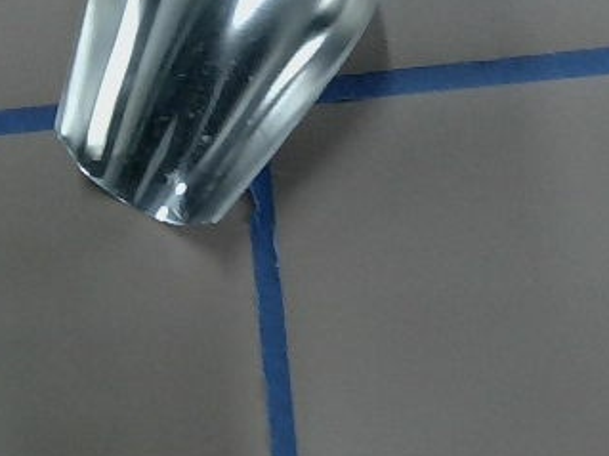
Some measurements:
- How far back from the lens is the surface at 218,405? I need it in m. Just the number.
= 0.339
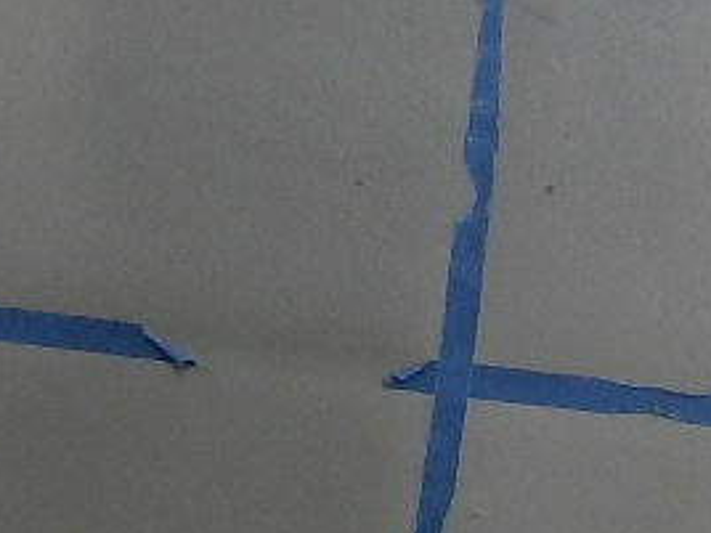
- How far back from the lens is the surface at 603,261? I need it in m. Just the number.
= 0.348
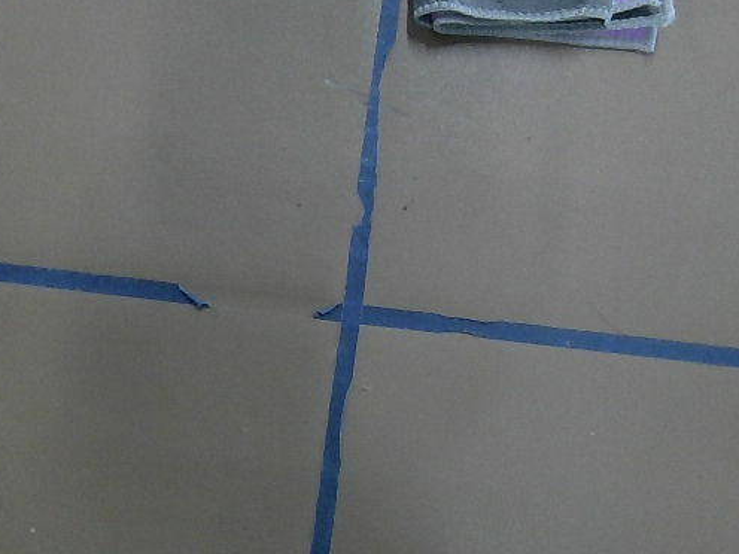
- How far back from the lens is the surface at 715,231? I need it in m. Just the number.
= 0.355
